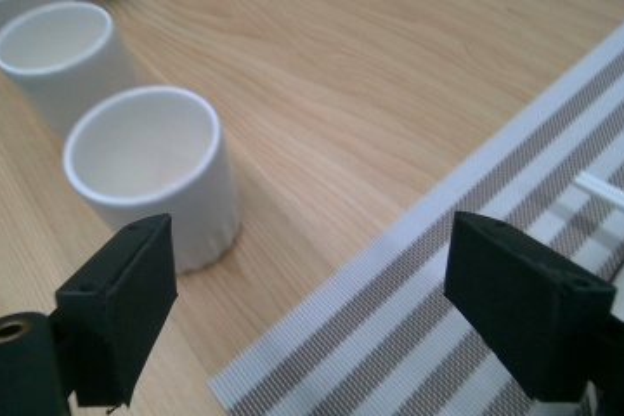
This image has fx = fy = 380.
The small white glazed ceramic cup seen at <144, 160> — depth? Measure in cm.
The small white glazed ceramic cup seen at <144, 160> has a depth from the camera of 18.0 centimeters.
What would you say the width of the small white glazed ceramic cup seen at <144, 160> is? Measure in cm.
From the image, the width of the small white glazed ceramic cup seen at <144, 160> is estimated at 8.6 centimeters.
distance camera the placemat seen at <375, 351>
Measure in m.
The estimated depth of the placemat seen at <375, 351> from the camera is 0.167 meters.
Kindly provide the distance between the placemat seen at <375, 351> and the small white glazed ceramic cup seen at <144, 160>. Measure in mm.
Straight-line distance, the placemat seen at <375, 351> to the small white glazed ceramic cup seen at <144, 160>: 138 millimeters.
